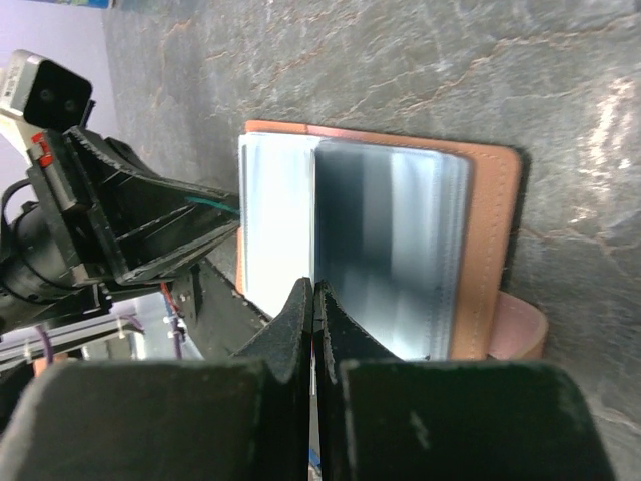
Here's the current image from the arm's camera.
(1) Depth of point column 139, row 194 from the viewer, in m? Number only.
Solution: 0.235
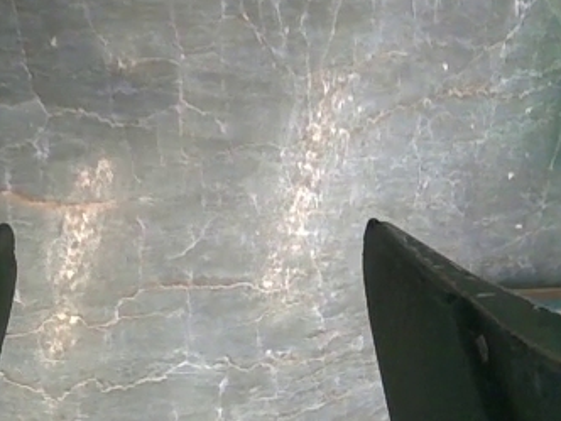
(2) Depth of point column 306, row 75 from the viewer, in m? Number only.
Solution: 0.220
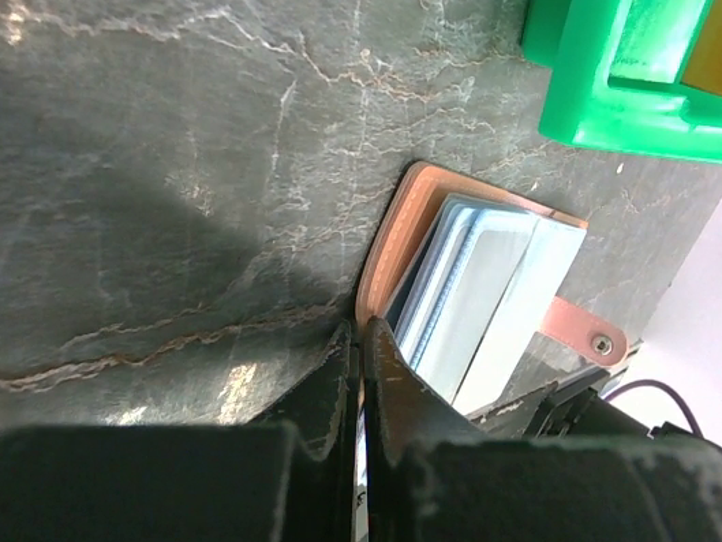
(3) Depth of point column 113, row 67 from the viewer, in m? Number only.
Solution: 0.074
